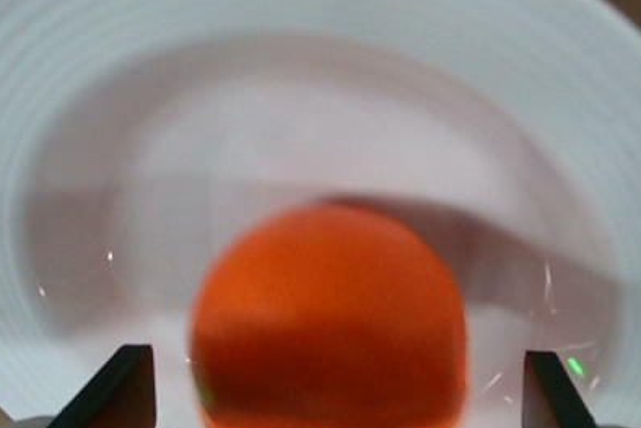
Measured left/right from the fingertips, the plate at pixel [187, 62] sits 1.3 inches to the left.
